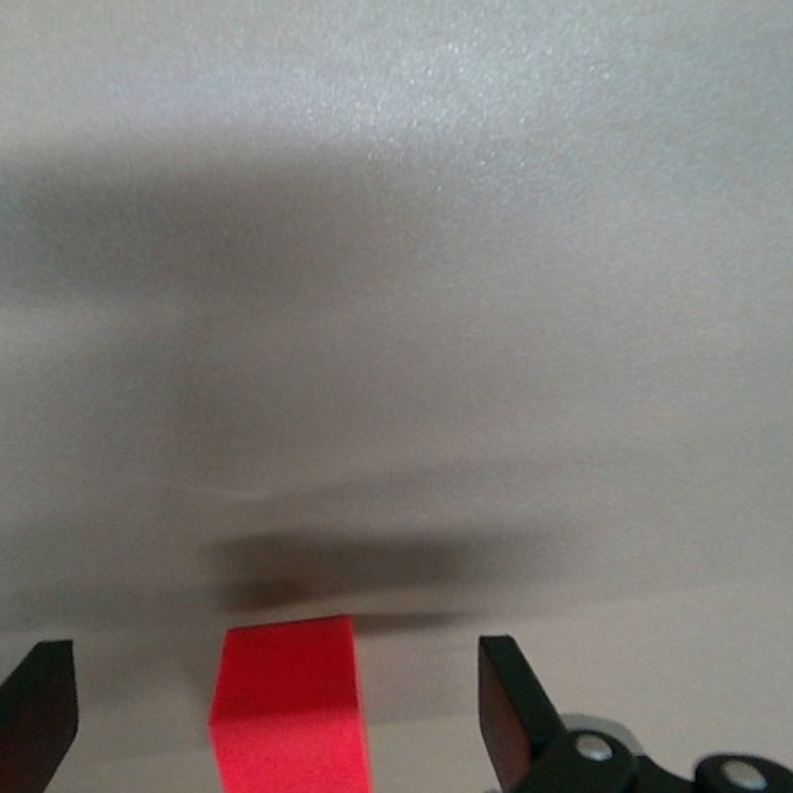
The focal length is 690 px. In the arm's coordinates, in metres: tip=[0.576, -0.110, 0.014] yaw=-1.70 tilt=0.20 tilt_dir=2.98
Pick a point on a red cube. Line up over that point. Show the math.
Red cube: at (285, 724)
Where the gripper would land: (281, 600)
Gap right in the picture ≈ 0.002 m
Gap up in the picture ≈ -0.011 m
Picture right, in the arm's axes = (cos(yaw), sin(yaw)) = (cos(-1.70), sin(-1.70)) = (-0.129, -0.992)
Picture up, in the arm's axes = (-sin(yaw), cos(yaw)) = (0.992, -0.129)
Move = gap right × picture right + gap up × picture up = 0.002 × (-0.129, -0.992) + (-0.011) × (0.992, -0.129) = (-0.011, -0.001) m
New position = tip + move = (0.576, -0.110) + (-0.011, -0.001) = (0.565, -0.111) m
Length of the move = √((-0.011)² + (-0.001)²) = 0.011 m
Lined up to begin with (within 0.02 m)? 0.011 < 0.02, so yes
